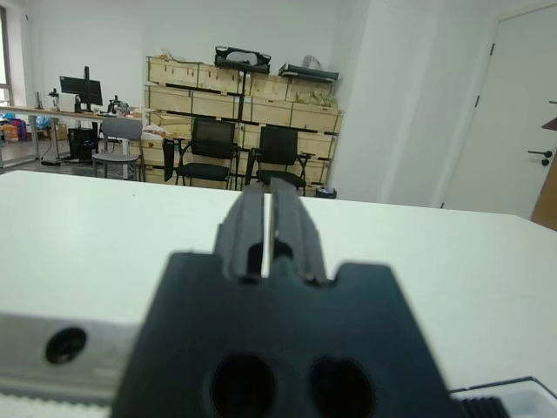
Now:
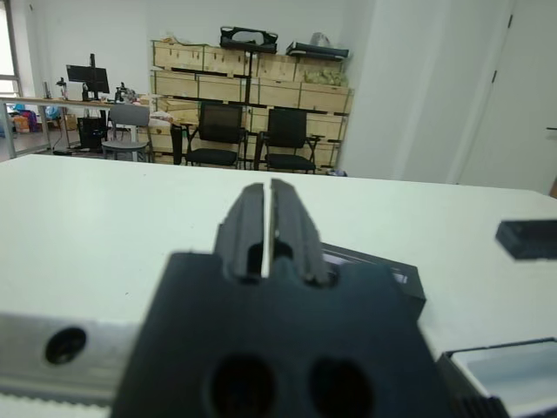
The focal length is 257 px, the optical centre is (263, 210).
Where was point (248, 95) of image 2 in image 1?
[241, 112]
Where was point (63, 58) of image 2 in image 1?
[57, 69]
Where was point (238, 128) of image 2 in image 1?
[230, 144]
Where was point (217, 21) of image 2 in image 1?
[212, 40]
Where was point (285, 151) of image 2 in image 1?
[276, 168]
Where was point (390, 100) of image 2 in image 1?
[378, 122]
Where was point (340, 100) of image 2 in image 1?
[330, 120]
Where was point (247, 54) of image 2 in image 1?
[241, 73]
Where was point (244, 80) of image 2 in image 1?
[237, 98]
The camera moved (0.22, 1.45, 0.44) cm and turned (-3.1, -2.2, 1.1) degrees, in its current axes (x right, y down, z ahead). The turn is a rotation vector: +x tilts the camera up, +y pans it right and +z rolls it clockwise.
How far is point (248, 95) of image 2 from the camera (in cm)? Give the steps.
Same point in image 1: (241, 112)
Lens distortion: small
Without the rotation = (241, 112) rotated by (3.1, 2.2, -1.1) degrees = (248, 96)
Disparity in y = 96 - 95 = 1 px, too small to triangulate
Depth ≈ 285.5 cm
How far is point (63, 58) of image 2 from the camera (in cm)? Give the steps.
Same point in image 1: (57, 69)
Lens distortion: small
Without the rotation = (57, 69) rotated by (3.1, 2.2, -1.1) degrees = (64, 59)
Disparity in x = 64 - 63 = 1 px, too small to triangulate
Depth ≈ 343.3 cm
